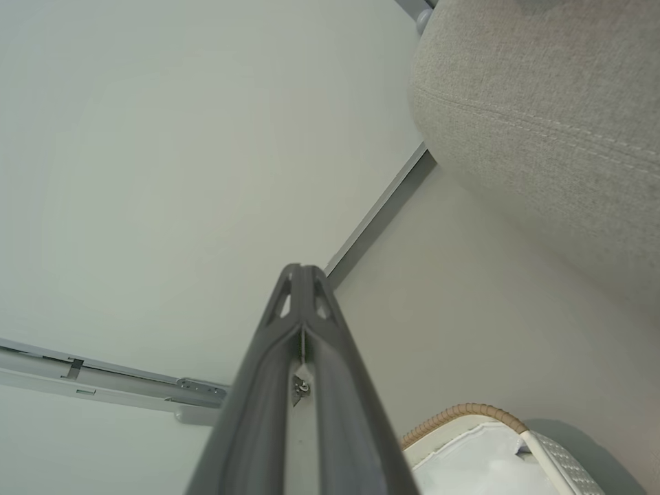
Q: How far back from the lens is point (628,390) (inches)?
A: 15.4 inches
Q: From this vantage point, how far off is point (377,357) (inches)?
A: 27.0 inches
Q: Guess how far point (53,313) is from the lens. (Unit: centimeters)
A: 65.3 centimeters
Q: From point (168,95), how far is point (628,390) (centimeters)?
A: 72.1 centimeters
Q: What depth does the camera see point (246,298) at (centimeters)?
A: 78.8 centimeters
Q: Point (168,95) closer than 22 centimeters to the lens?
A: no
